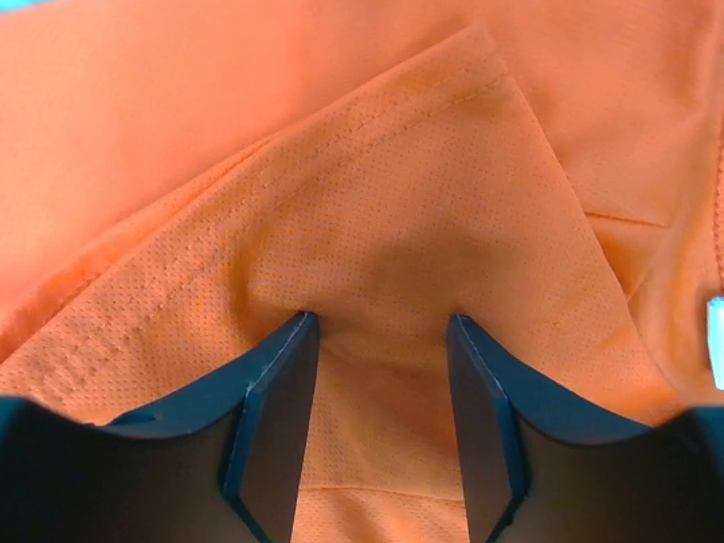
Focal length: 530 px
> I'd like to know the distance between the spot at pixel (132,239) and the spot at pixel (669,129). [m] Leave out the unit.
0.150
> From where this photo was taken, how far away is the spot at pixel (133,249), in m? Leave out the unit.
0.144
> Give me the depth of the spot at pixel (132,239). [m] Leave out the unit.
0.148
> Estimate the true distance between the spot at pixel (58,31) and the spot at pixel (273,54). [m] Leave out the unit.
0.057
> What's the range from the camera to the spot at pixel (516,246), in m? Leave out the unit.
0.144
> how far the spot at pixel (133,249) from the spot at pixel (402,53)
[m] Leave out the unit.
0.089
> what is distance of the spot at pixel (669,129) to the camera
[m] Leave out the unit.
0.137
> Let me know the depth of the spot at pixel (58,31). [m] Leave out the unit.
0.141
